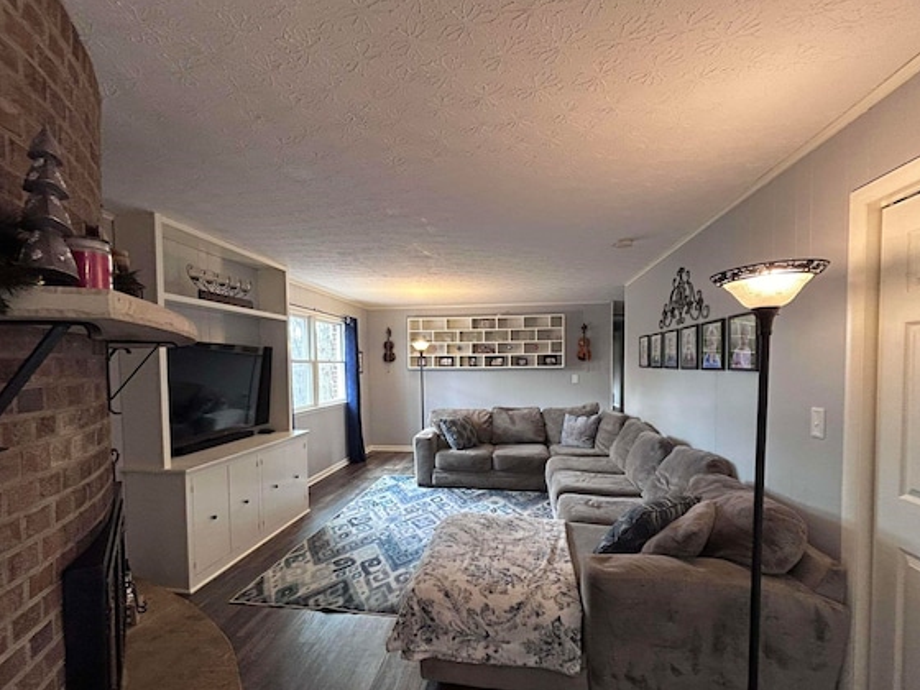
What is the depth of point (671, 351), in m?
3.648
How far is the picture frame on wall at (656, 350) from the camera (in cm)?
411.7
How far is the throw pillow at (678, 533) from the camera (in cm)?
185.4
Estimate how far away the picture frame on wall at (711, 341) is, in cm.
280.0
